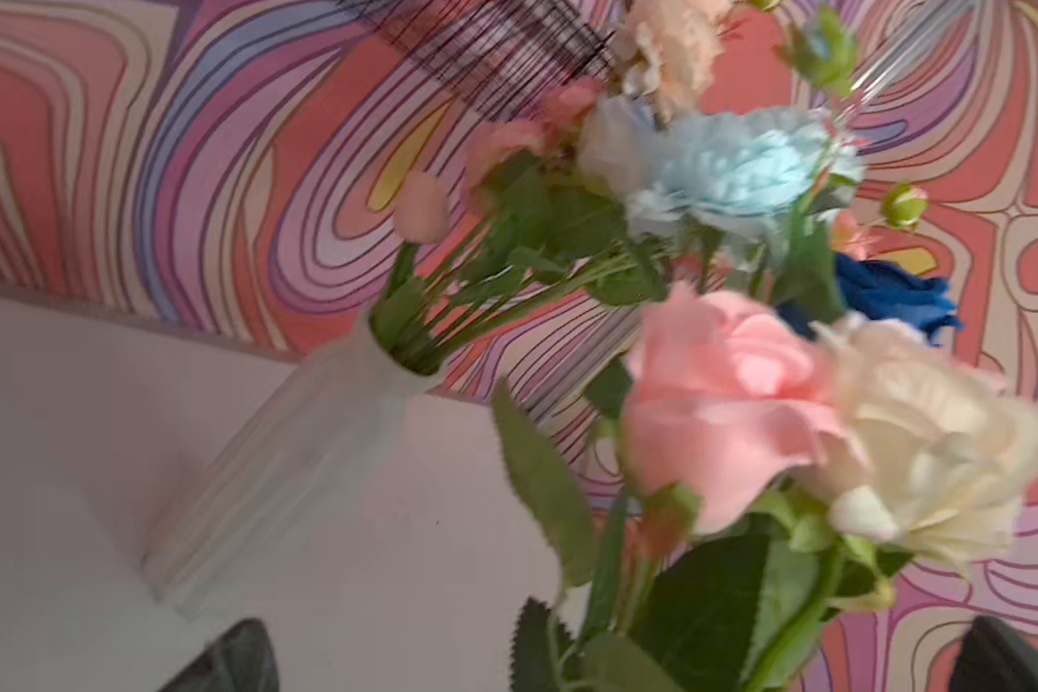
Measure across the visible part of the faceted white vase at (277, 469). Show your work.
Physical size ≈ 6.7 cm
Endpoints: (237, 433), (315, 504)
Size in pixels = √((315 − 237)² + (504 − 433)²) = 105 px
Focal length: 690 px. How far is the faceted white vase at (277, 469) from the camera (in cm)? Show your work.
Distance from the camera = focal length × physical size ÷ size in pixels = 690 × 6.7 ÷ 105 = 44.0 cm
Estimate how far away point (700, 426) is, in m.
0.162
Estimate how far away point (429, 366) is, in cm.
46.4
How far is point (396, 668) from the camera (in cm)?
58.2
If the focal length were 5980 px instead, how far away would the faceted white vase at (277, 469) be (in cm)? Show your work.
Distance from the camera = focal length × physical size ÷ size in pixels = 5980 × 6.7 ÷ 105 = 381.6 cm
